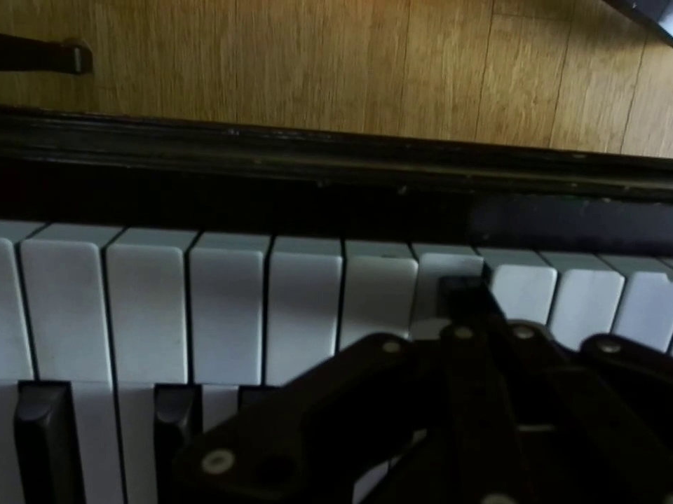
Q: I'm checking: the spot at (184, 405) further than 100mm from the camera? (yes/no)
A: Yes.
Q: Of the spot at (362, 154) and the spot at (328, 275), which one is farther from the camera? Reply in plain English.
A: Depth comparison of the spot at (328, 275) and the spot at (362, 154): the farther is the spot at (362, 154).
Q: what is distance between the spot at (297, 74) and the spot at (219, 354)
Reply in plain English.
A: As the crow flies, the spot at (297, 74) to the spot at (219, 354) is 722mm.
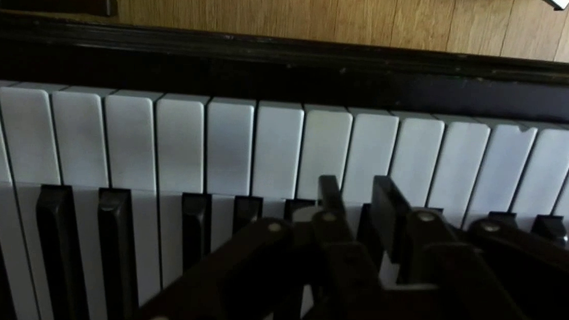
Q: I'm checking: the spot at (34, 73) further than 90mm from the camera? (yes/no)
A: Yes.
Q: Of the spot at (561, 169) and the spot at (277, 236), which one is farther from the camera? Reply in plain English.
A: Depth comparison of the spot at (277, 236) and the spot at (561, 169): the farther is the spot at (561, 169).
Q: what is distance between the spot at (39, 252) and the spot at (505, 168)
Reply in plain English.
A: As the crow flies, the spot at (39, 252) to the spot at (505, 168) is 248mm.
